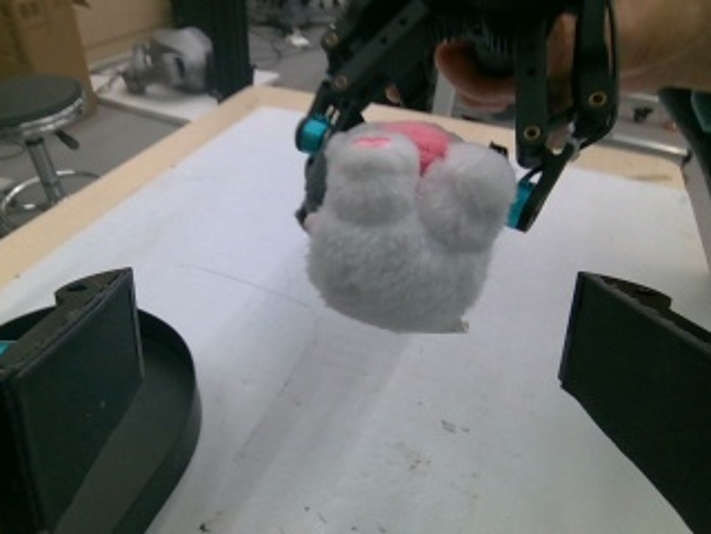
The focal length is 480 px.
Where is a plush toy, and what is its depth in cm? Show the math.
Location: (405, 221)
Opposite edges: (362, 321), (431, 126)
Size in pixels = √((431 − 362)² + (321 − 126)²) = 207 px
Actual size ≈ 5.6 cm
Depth = focal length × actual size / size in pixels = 480 × 5.6 / 207 = 13.0 cm
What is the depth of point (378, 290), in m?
0.126
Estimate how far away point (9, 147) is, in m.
2.005
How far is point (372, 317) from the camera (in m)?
0.131
